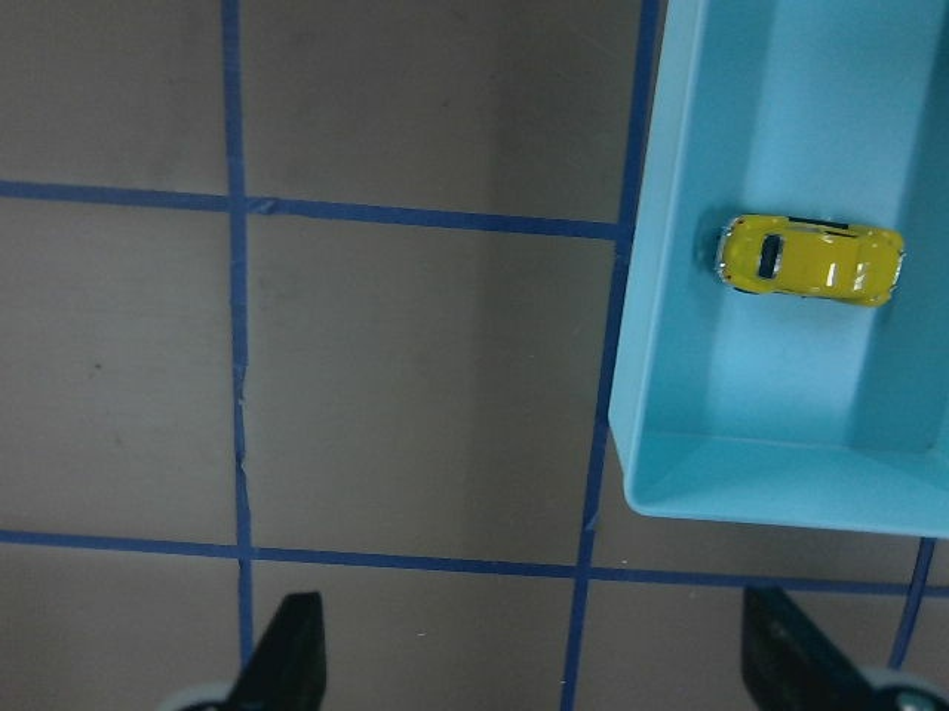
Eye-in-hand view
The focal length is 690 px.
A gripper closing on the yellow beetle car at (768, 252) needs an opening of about 4.4 cm.
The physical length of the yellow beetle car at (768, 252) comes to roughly 10.7 cm.
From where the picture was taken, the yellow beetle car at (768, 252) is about 39.5 cm away.
